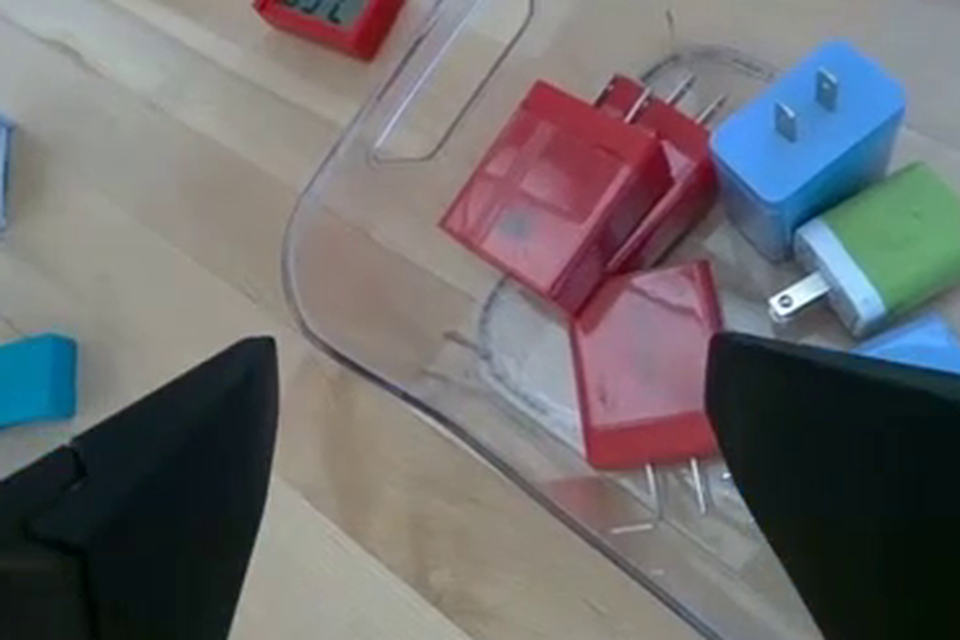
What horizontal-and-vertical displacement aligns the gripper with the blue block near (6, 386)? left 0.189 m; down 0.133 m
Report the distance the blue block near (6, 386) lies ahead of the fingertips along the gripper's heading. 0.217 m
